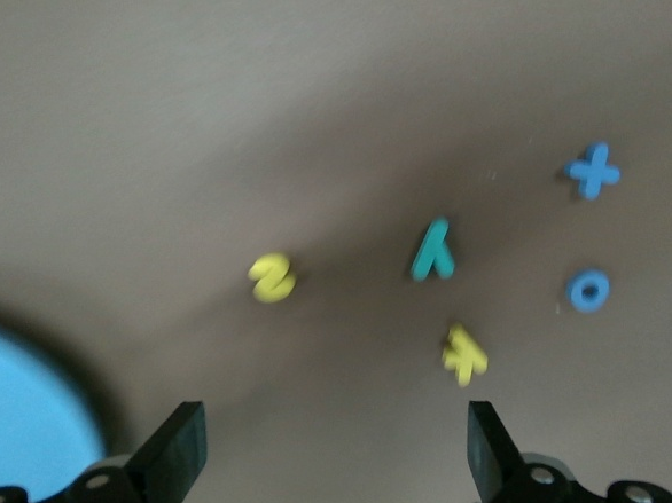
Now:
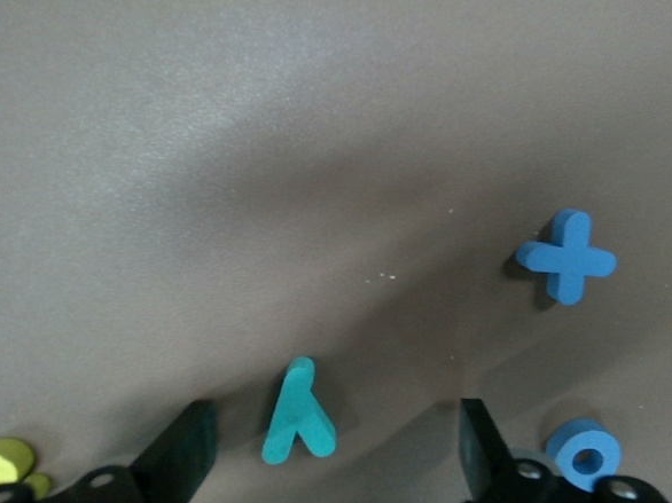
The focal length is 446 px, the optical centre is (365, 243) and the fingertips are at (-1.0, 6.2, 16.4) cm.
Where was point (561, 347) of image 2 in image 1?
[583, 224]
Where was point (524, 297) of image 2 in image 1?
[565, 193]
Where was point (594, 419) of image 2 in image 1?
[597, 268]
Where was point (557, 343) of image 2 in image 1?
[581, 222]
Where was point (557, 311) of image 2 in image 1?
[583, 202]
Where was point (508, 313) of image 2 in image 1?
[555, 202]
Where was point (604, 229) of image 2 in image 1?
[616, 155]
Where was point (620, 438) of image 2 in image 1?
[610, 278]
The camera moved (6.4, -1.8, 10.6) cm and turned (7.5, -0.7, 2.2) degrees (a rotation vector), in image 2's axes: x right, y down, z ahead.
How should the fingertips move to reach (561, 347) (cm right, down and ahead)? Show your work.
Match in image 1: (583, 224)
Lens distortion: small
With the camera's turn undone = (583, 224) rotated by (-7.5, 0.7, -2.2) degrees = (590, 274)
Shift in y = 274 - 347 = -73 px
Pixels from centre = 274 - 243 = 31 px
Depth = (focal length × move down - pixels from centre × move ahead) / shift = (446 × (-1.8) - 31 × 10.6) / (-73) = (-802.8 - 328.6) / (-73) = -1131.4 / (-73) = 15.5 cm
Right of the camera = (x - centre x) × depth / focal length = (561 - 365) × 15.5 / 446 = 6.8 cm
Down from the camera = (y - centre y) × depth / focal length = (347 - 243) × 15.5 / 446 = 3.6 cm
Offset = (right, down, depth) - fingertips = (6.8, 3.6, 15.5) - (-1.0, 6.2, 16.4) = (7.8, -2.6, -0.9) cm
If I closed now, would that point be between the fingertips? no
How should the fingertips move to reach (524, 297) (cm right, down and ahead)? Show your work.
Match in image 1: (565, 193)
Lens distortion: small
With the camera's turn undone = (565, 193) rotated by (-7.5, 0.7, -2.2) degrees = (569, 244)
Shift in y = 244 - 297 = -53 px
Pixels from centre = 244 - 243 = 1 px
Depth = (focal length × move down - pixels from centre × move ahead) / shift = (446 × (-1.8) - 1 × 10.6) / (-53) = (-802.8 - 10.6) / (-53) = -813.4 / (-53) = 15.3 cm
Right of the camera = (x - centre x) × depth / focal length = (524 - 365) × 15.3 / 446 = 5.5 cm
Down from the camera = (y - centre y) × depth / focal length = (297 - 243) × 15.3 / 446 = 1.9 cm
Offset = (right, down, depth) - fingertips = (5.5, 1.9, 15.3) - (-1.0, 6.2, 16.4) = (6.5, -4.3, -1.1) cm
If I closed now, would that point be between the fingertips? no
